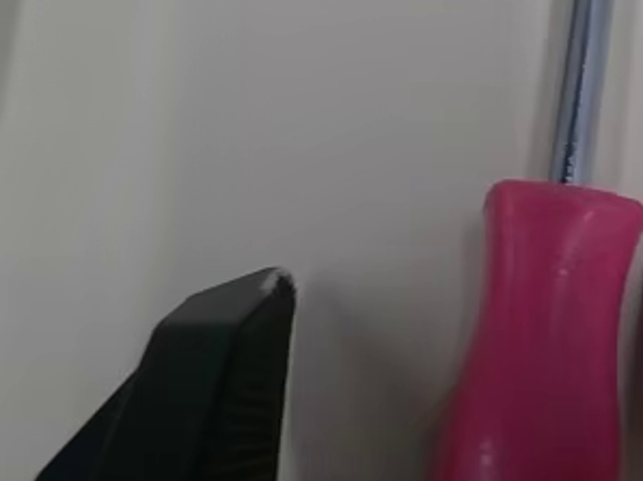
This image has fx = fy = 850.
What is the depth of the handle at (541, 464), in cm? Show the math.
Real span ≈ 1.9 cm
Edges: (439, 451), (618, 475)
Apparent span = √((618 - 439)² + (475 - 451)²) = 181 px
Distance from the camera = focal length × real span / apparent span = 850 × 1.9 / 181 = 8.9 cm
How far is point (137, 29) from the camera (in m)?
0.117
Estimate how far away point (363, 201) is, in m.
0.107
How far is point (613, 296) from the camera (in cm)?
9.2
